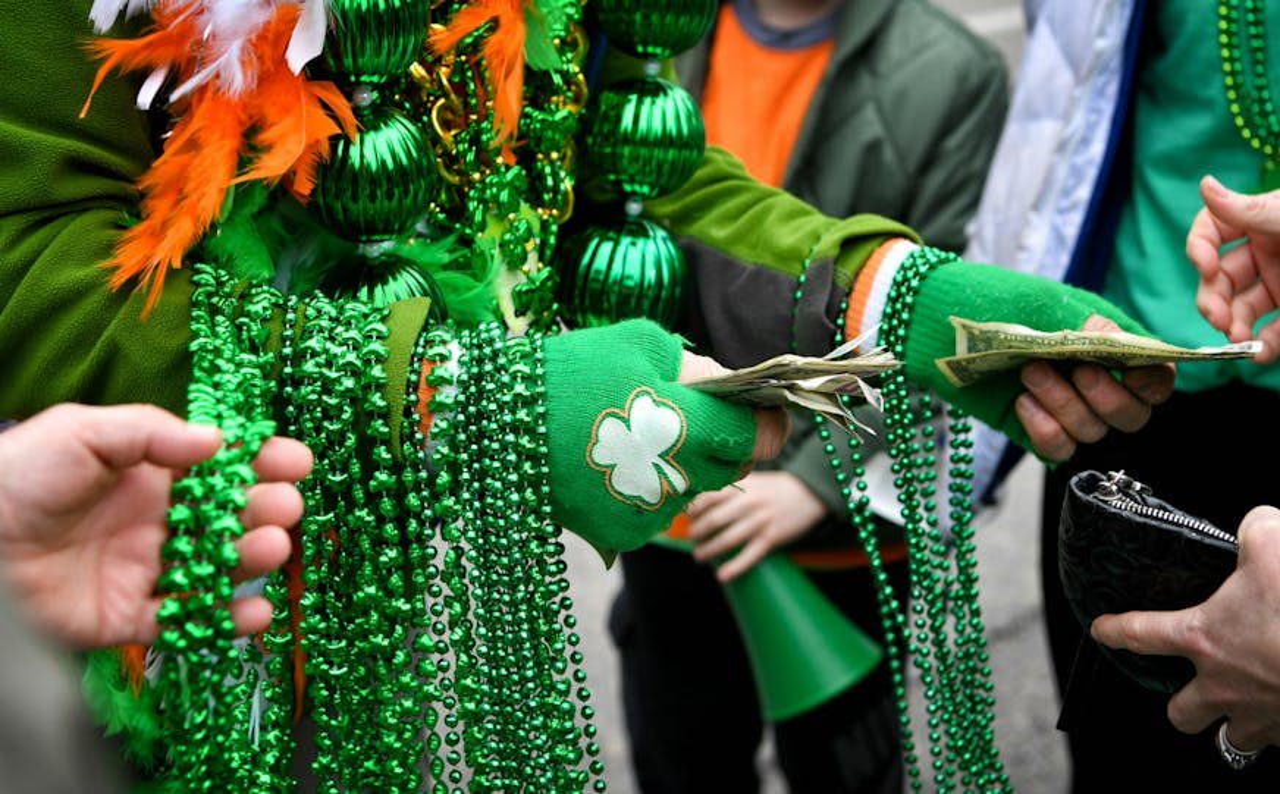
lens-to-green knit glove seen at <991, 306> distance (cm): 94.8
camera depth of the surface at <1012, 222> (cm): 119.0
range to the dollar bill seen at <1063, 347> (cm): 89.7
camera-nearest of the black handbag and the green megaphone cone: black handbag
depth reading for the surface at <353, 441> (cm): 83.7
